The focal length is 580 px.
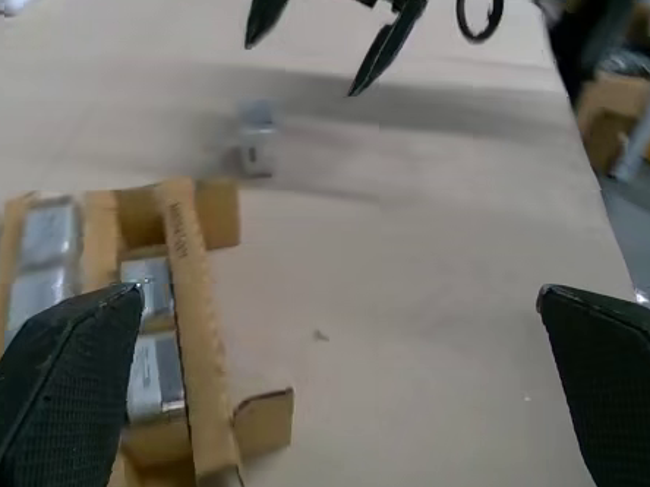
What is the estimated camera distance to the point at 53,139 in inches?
16.20

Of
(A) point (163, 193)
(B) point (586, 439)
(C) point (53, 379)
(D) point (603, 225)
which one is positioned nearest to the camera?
(C) point (53, 379)

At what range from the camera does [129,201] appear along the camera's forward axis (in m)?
0.312

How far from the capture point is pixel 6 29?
21.10 inches

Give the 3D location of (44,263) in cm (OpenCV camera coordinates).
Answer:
(-13.0, 1.0, 26.0)

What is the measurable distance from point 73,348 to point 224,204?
0.256 metres

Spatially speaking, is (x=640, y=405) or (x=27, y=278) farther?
(x=27, y=278)

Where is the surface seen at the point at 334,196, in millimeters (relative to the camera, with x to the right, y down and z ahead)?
(6, -30, 379)

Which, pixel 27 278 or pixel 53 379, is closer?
pixel 53 379

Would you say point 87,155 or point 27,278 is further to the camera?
point 87,155

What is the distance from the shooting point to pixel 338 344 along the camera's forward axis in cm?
29.6

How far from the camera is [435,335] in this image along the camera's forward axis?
0.304 metres

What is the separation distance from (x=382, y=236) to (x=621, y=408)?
0.911 ft

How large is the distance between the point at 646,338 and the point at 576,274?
288mm

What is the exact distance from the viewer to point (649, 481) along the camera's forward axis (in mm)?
73

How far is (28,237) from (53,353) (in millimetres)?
233

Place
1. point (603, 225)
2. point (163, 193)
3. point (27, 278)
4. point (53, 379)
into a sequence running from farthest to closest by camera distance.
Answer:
point (603, 225) > point (163, 193) > point (27, 278) > point (53, 379)

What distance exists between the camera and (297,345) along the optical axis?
29.3 centimetres

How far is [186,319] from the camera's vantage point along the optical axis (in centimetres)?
25.7

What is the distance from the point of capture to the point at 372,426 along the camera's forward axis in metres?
0.263

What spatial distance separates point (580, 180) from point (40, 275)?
348 millimetres

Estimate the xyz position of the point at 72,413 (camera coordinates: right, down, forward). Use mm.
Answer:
(-31, 21, 69)
